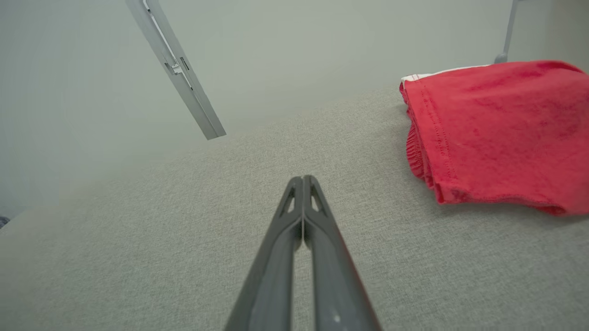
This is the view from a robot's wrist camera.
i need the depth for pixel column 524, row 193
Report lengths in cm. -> 15.8 centimetres
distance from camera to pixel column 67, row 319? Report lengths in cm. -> 21.0 centimetres
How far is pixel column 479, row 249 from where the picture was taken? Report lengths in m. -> 0.163 metres
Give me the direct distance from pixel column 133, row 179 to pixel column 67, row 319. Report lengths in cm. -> 23.7 centimetres
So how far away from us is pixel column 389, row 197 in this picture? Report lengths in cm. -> 21.6 centimetres
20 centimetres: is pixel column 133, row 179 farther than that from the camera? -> yes
